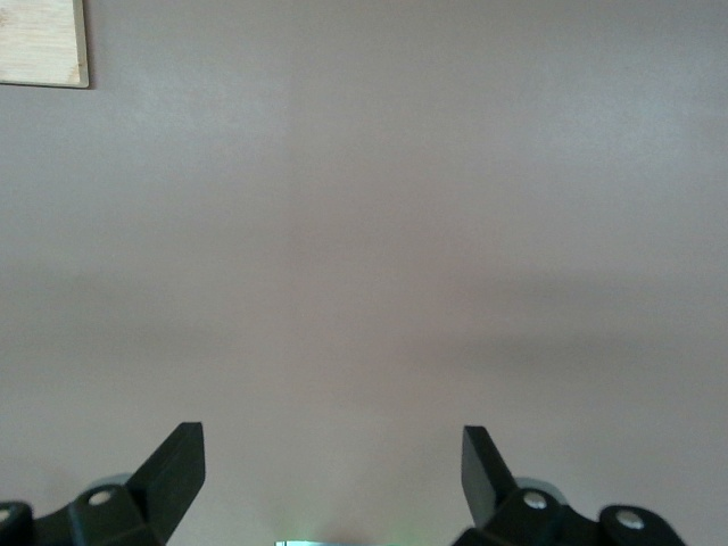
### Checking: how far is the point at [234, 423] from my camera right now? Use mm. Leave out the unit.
611

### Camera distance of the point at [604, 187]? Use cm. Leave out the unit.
52.7

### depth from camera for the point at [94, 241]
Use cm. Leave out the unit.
55.4

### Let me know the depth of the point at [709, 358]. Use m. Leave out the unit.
0.574

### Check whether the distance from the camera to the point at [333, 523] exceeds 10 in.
Yep

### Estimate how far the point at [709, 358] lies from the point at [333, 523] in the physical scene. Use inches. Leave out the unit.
22.3

